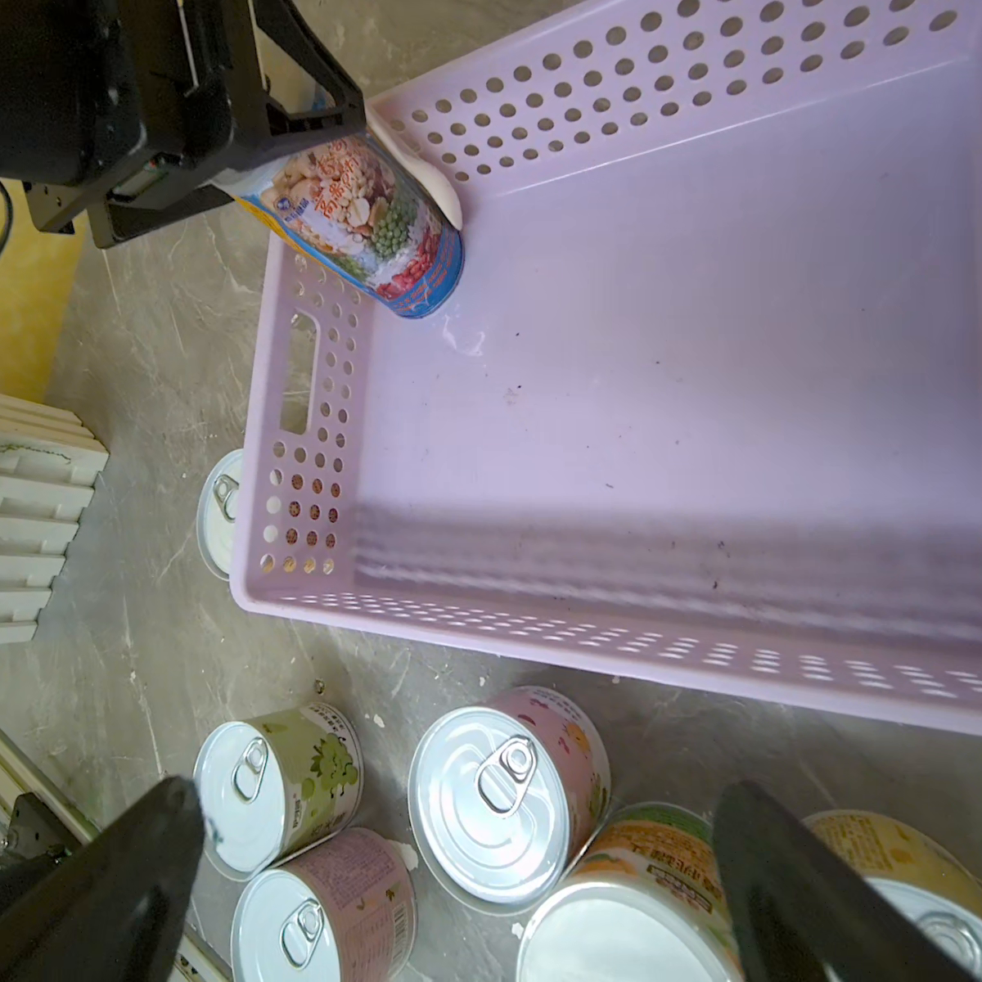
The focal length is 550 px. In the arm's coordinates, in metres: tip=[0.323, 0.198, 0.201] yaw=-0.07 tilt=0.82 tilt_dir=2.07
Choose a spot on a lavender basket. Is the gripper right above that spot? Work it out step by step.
Lavender basket: at (664, 673)
Going straight down, the gripper lands at: (655, 687)
Gap right in the picture: about 0.017 m
Gap up in the picture: about 0.013 m
Picture right, in the arm's axes = (cos(yaw), sin(yaw)) = (cos(-0.07), sin(-0.07)) = (0.998, -0.070)
Picture up, in the arm's axes = (-sin(yaw), cos(yaw)) = (0.070, 0.998)
Move = gap right * picture right + gap up * picture up = 0.017 * (0.998, -0.070) + 0.013 * (0.070, 0.998) = (0.018, 0.012) m
New position = tip + move = (0.323, 0.198) + (0.018, 0.012) = (0.341, 0.210) m
Distance to move = sqrt(0.018^2 + 0.012^2) = 0.022 m
Lined up (within 0.02 m)? 0.022 >= 0.02, so no
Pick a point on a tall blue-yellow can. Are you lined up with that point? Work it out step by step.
Tall blue-yellow can: at (374, 228)
Going straight down, the gripper lands at: (655, 687)
Gap right in the picture: about -0.110 m
Gap up in the picture: about 0.214 m
Picture right, in the arm's axes = (cos(yaw), sin(yaw)) = (cos(-0.07), sin(-0.07)) = (0.998, -0.070)
Picture up, in the arm's axes = (-sin(yaw), cos(yaw)) = (0.070, 0.998)
Move = gap right * picture right + gap up * picture up = -0.110 * (0.998, -0.070) + 0.214 * (0.070, 0.998) = (-0.095, 0.221) m
New position = tip + move = (0.323, 0.198) + (-0.095, 0.221) = (0.228, 0.419) m
Distance to move = sqrt((-0.095)^2 + 0.221^2) = 0.241 m
Lined up (within 0.02 m)? 0.241 >= 0.02, so no
